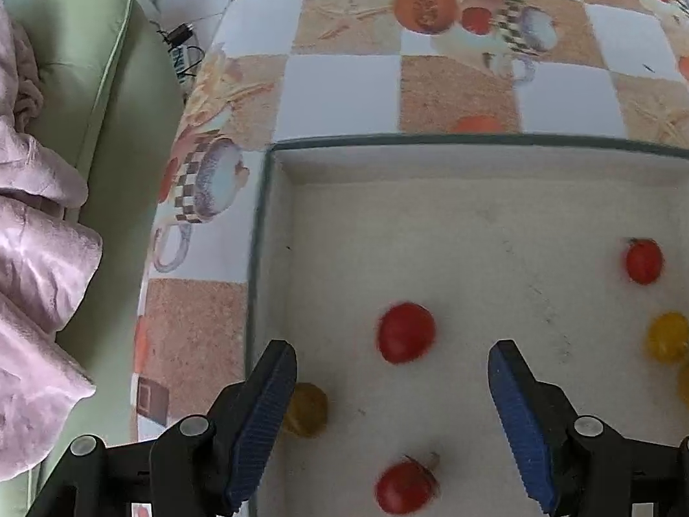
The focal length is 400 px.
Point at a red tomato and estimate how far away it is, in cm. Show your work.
Location: (407, 326)
Opposite edges: (406, 302), (406, 362)
Span in pixels = 362 - 302 = 60 px
True span: about 2.3 cm
Distance = focal length * true span / span in pixels = 400 * 2.3 / 60 = 15.3 cm
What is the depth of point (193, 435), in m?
0.069
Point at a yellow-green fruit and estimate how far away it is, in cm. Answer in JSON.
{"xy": [307, 411], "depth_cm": 14.2}
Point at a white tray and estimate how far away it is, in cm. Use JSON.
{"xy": [508, 236], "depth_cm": 17.1}
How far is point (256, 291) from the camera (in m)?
0.141
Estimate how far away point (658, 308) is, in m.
0.157
